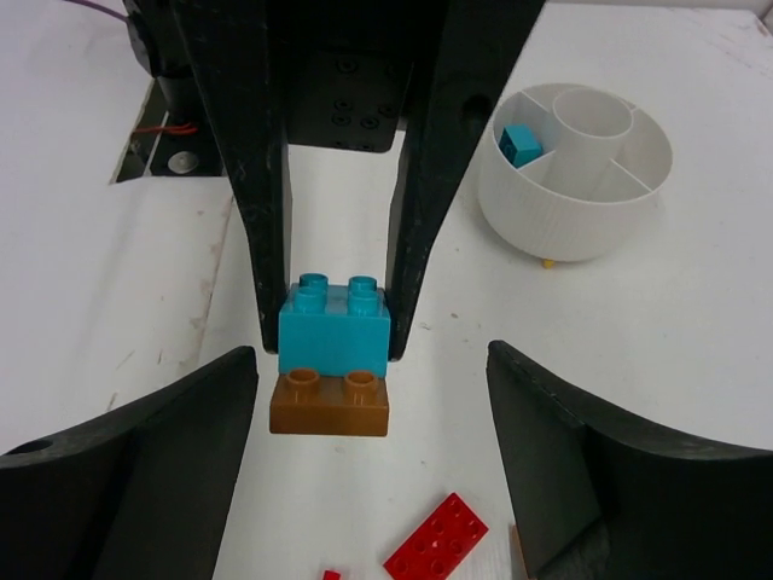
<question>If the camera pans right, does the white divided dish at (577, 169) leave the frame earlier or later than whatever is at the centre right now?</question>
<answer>later</answer>
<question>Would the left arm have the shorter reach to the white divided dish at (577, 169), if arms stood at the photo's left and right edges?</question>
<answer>no</answer>
